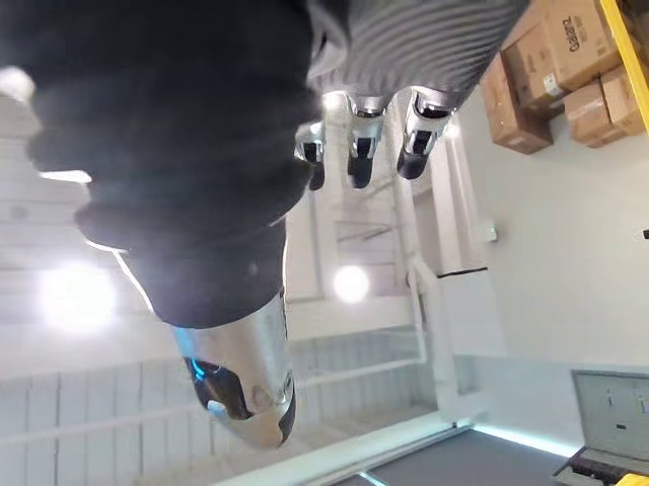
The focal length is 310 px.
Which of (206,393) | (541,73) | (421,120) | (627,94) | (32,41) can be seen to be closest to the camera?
(32,41)

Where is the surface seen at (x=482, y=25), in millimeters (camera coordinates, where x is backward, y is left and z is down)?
(-62, -34, -46)

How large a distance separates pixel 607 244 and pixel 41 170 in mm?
2149

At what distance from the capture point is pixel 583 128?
1.53 metres

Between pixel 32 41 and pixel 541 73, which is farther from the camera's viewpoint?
pixel 541 73

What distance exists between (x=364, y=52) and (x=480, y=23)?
0.91 inches

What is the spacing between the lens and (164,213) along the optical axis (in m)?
0.05

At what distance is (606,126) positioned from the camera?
143.8 cm

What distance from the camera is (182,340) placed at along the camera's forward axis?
0.09 meters

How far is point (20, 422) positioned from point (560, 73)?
329.6 cm

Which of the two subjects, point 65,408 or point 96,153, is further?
point 65,408

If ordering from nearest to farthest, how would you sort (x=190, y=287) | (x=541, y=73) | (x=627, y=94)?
1. (x=190, y=287)
2. (x=627, y=94)
3. (x=541, y=73)

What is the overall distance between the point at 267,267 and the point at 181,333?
0.101 ft

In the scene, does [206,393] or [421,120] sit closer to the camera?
[206,393]

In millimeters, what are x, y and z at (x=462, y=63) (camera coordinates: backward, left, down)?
(-74, -35, -46)

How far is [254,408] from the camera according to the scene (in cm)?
9.7

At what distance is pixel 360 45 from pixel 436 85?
0.098 feet

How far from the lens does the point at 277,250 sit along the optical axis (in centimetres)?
7.7

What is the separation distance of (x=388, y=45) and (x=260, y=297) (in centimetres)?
6.5

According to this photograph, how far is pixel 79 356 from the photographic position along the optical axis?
169.9 cm

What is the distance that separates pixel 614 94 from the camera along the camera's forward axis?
139.4cm

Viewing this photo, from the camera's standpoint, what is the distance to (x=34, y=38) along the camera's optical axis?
0.127ft

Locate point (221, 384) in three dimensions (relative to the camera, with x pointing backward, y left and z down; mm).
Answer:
(-89, 27, 38)
